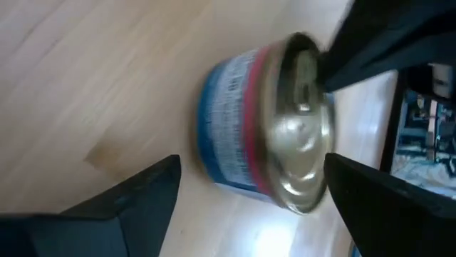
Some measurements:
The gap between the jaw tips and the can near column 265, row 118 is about 2.6 cm.
